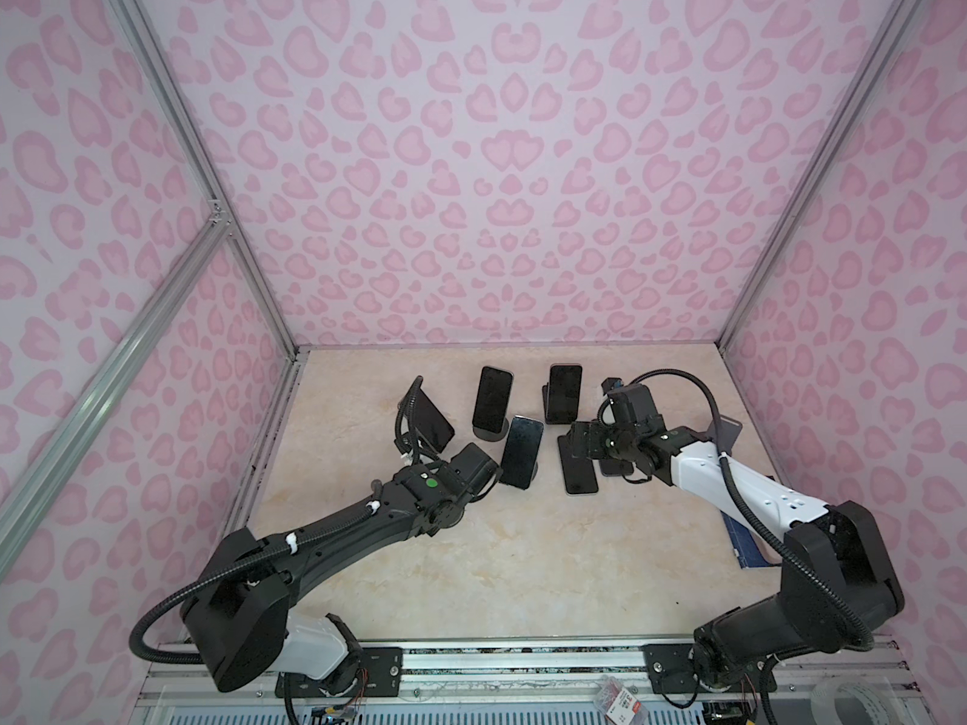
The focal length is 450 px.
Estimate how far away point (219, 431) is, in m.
0.954
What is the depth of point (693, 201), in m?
0.965
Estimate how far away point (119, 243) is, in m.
0.701
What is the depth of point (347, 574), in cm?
85.0
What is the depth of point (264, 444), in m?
1.076
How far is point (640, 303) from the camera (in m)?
1.168
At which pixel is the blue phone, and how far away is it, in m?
(575, 448), 0.819 m
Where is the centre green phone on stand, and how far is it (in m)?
(523, 441), 0.940 m
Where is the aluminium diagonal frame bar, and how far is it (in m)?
(217, 234), 0.883 m
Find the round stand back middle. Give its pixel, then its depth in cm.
(485, 434), 104.4 cm
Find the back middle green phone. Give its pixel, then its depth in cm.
(494, 386), 96.8 cm
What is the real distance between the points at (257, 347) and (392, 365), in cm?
32.8
